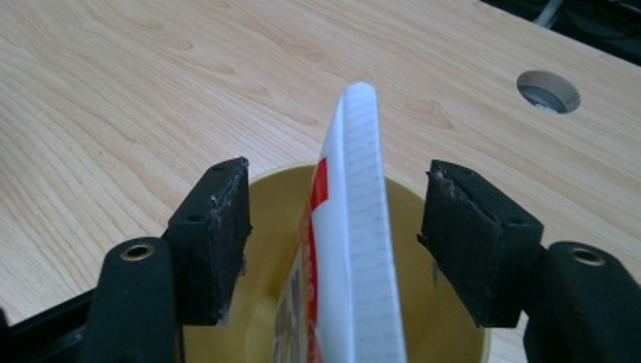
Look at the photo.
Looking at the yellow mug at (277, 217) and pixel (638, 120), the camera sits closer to the yellow mug at (277, 217).
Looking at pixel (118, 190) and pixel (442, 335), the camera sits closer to pixel (442, 335).
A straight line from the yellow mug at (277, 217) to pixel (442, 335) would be 7cm long.
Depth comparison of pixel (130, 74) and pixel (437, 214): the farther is pixel (130, 74).
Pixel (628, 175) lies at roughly 26cm from the camera.
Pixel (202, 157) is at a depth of 24cm.
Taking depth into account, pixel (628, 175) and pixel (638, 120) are 6cm apart.
